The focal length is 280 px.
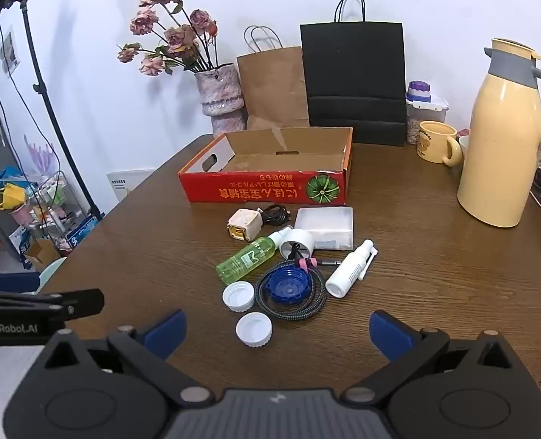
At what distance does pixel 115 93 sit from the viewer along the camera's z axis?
1.031 meters

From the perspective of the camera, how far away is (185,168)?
1.873 ft

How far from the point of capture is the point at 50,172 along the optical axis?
1570 mm

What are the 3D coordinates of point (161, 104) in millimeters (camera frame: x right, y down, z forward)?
(-431, -467, 996)

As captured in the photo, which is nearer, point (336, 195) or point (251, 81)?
point (336, 195)

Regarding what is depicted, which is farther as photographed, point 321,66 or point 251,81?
point 251,81

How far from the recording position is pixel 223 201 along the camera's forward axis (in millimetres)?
559

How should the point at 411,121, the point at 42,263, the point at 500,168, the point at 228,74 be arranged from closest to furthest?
the point at 500,168 → the point at 411,121 → the point at 228,74 → the point at 42,263

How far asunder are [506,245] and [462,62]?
0.532 m

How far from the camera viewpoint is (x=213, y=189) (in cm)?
54.4

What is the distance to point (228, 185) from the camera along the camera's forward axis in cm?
52.6

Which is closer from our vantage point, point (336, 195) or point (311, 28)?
point (336, 195)

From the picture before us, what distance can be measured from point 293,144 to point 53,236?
1.984 meters

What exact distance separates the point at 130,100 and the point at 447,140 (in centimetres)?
117.0

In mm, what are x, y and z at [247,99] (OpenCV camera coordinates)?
(-73, -375, 818)

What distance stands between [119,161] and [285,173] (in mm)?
1172

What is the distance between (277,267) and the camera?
1.197 feet

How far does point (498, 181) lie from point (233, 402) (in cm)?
48.1

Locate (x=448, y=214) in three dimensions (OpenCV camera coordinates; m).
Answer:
(0.312, -0.016, 0.422)

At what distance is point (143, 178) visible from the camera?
128.5cm

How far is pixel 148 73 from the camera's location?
671mm

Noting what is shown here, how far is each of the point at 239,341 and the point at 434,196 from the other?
42.8 cm

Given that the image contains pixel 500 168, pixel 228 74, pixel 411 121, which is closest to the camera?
pixel 500 168
